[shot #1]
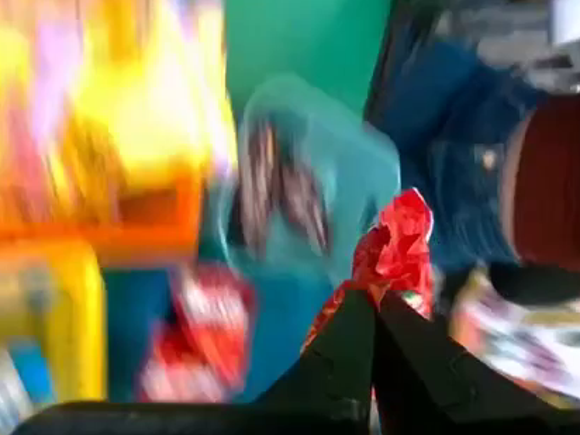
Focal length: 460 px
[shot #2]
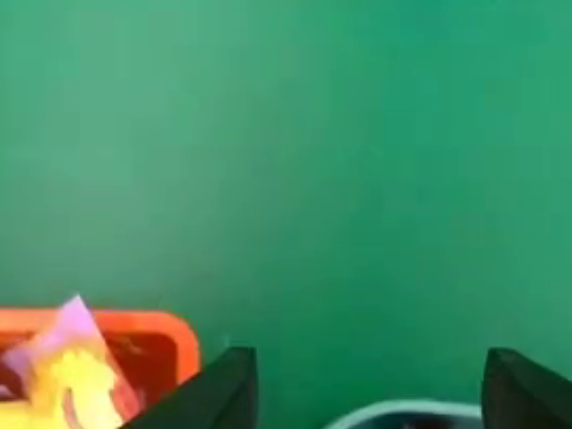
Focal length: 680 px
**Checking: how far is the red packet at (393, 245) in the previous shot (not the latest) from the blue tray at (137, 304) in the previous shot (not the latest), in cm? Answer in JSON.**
{"value_cm": 14.3}

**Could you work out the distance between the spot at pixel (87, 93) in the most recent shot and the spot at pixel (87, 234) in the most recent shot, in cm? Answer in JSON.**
{"value_cm": 4.5}

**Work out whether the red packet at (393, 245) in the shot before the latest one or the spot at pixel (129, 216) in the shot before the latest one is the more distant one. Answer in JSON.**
{"value": "spot at pixel (129, 216) in the shot before the latest one"}

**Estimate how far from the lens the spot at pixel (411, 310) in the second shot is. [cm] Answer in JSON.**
{"value_cm": 21.6}

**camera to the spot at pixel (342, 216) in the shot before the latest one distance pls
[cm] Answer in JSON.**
{"value_cm": 35.9}

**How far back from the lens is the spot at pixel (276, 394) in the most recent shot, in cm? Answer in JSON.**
{"value_cm": 20.9}

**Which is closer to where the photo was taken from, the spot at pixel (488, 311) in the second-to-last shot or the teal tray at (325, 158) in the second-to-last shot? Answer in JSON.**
{"value": "teal tray at (325, 158) in the second-to-last shot"}

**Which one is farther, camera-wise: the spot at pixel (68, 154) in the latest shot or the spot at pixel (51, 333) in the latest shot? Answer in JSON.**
{"value": "spot at pixel (68, 154) in the latest shot"}

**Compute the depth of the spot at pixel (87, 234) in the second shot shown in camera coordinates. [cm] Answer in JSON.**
{"value_cm": 21.3}

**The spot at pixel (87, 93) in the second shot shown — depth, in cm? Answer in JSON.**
{"value_cm": 22.0}

